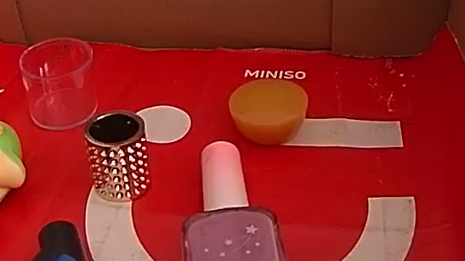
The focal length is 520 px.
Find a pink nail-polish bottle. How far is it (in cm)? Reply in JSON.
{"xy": [233, 247], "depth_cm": 16.5}
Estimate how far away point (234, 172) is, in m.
0.20
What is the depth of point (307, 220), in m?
0.20
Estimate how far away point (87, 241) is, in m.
0.19
